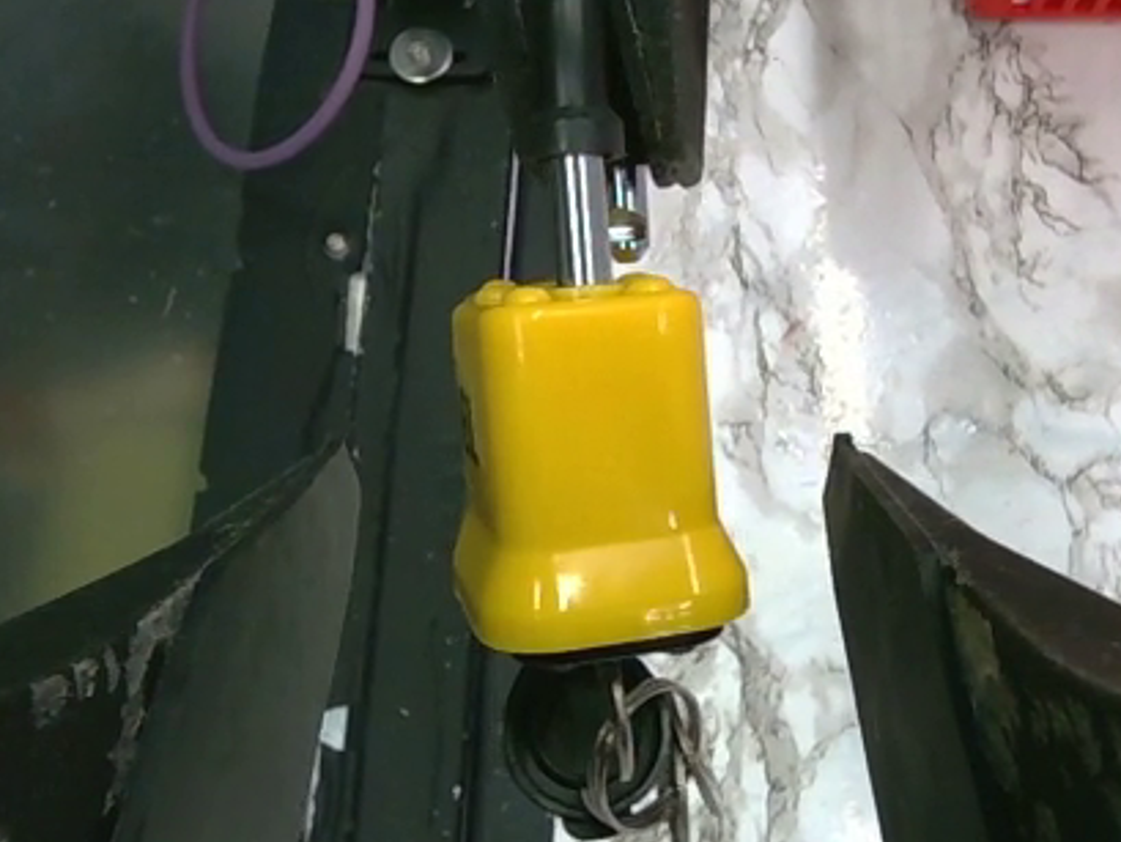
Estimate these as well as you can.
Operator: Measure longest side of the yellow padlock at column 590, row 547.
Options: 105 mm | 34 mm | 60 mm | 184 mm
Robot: 34 mm
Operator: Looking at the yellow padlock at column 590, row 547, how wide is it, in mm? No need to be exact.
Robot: 24 mm
